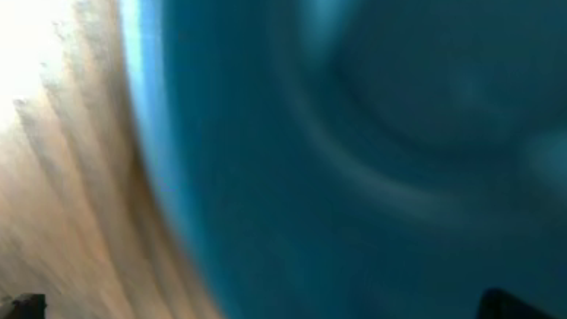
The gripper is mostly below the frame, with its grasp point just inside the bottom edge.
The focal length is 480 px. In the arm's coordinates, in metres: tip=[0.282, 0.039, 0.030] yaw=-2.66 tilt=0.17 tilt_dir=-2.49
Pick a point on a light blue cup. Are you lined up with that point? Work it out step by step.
Light blue cup: at (421, 51)
Where the gripper would land: (224, 208)
Gap right in the image ≈ 0.050 m
Gap up in the image ≈ 0.043 m
Image right, in the arm's axes = (cos(yaw), sin(yaw)) = (cos(-2.66), sin(-2.66)) = (-0.886, -0.463)
Image up, in the arm's axes = (-sin(yaw), cos(yaw)) = (0.463, -0.886)
Move = gap right × image right + gap up × image up = 0.050 × (-0.886, -0.463) + 0.043 × (0.463, -0.886) = (-0.024, -0.061) m
Target = tip + move = (0.282, 0.039) + (-0.024, -0.061) = (0.258, -0.022) m
Length of the move = √((-0.024)² + (-0.061)²) = 0.066 m
Lined up (within 0.02 m)? 0.066 ≥ 0.02, so no
